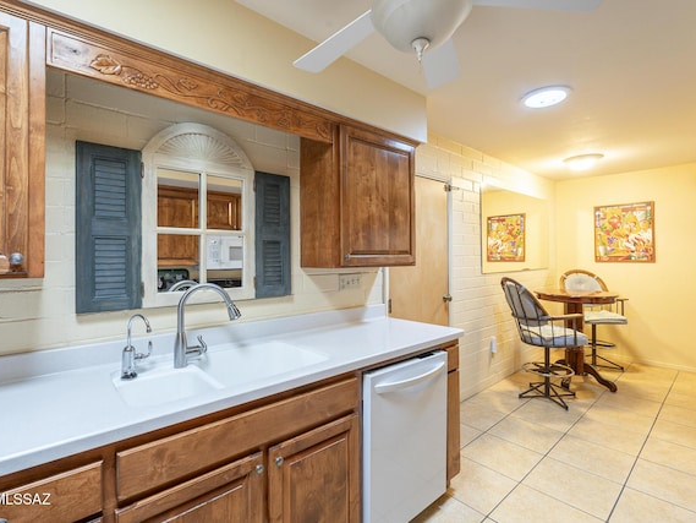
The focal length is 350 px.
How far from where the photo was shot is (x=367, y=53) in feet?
5.86

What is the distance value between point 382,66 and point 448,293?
186 centimetres

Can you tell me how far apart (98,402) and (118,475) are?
242 millimetres

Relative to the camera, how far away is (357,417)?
1.42 m

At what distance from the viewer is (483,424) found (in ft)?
9.00

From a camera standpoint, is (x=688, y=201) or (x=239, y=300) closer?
(x=239, y=300)

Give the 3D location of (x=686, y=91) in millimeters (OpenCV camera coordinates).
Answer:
(2078, -1045, 2241)

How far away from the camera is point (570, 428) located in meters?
2.69

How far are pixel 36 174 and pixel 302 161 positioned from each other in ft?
3.99

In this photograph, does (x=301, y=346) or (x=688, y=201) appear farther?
(x=688, y=201)

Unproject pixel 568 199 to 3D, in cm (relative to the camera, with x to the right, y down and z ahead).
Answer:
(286, -81, 469)

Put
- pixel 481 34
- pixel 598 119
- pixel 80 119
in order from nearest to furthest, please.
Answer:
pixel 80 119 < pixel 481 34 < pixel 598 119

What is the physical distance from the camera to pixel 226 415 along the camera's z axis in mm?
1050

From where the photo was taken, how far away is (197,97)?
135cm

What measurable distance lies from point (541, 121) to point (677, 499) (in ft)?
8.01

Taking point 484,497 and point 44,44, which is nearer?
point 44,44

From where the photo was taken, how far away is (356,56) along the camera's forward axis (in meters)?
1.81

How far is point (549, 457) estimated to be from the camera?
2301 millimetres

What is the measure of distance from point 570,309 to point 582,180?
1873mm

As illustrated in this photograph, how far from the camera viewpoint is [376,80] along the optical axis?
1.97m

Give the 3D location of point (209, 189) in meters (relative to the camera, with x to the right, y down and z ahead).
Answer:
(-0.66, -0.34, 1.64)

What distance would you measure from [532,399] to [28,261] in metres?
3.61

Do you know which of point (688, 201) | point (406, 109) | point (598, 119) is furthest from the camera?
point (688, 201)
